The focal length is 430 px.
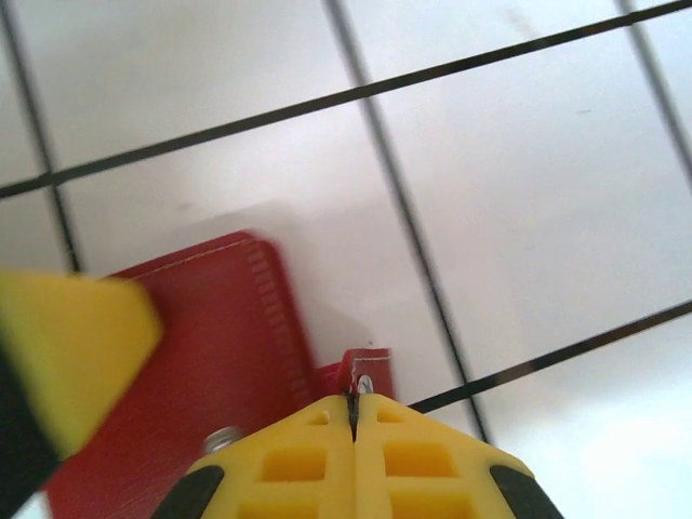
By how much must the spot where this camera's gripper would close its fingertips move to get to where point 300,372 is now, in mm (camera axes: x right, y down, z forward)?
(-15, -4, 26)

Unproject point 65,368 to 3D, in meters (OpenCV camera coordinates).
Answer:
(-0.050, 0.019, 0.076)

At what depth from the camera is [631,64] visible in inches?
5.80

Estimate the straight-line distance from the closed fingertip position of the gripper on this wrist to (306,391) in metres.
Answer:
0.029

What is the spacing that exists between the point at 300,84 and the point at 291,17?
0.077ft

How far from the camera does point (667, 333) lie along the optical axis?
0.138m

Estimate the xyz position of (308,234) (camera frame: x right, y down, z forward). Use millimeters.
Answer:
(-11, -9, 132)

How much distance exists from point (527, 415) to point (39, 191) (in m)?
0.163

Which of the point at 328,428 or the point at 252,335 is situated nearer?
the point at 328,428

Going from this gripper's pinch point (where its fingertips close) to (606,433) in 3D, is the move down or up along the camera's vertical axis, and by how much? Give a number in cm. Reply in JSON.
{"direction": "down", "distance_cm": 1.9}

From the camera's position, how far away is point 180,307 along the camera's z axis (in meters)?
0.117

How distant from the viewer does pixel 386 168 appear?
0.446ft

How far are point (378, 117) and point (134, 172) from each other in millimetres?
78

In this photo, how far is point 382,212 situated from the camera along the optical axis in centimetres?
13.4

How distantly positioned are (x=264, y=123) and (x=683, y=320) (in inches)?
5.93

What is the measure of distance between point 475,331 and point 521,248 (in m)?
0.031

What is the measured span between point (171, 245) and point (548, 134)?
0.127m

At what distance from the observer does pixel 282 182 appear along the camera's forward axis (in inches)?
5.23

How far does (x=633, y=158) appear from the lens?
144 millimetres

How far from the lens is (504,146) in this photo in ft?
0.460

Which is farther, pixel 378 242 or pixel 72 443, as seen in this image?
pixel 378 242

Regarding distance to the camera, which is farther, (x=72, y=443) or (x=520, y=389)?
(x=520, y=389)

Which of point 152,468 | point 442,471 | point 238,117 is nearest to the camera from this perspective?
point 442,471

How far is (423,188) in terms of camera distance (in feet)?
0.447

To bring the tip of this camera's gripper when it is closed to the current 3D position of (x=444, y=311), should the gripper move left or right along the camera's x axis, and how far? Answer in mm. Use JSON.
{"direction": "right", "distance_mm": 29}

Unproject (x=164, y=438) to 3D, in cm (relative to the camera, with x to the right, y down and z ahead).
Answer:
(-4.8, 4.7, 11.4)

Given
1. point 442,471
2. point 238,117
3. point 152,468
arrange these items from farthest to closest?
point 238,117
point 152,468
point 442,471
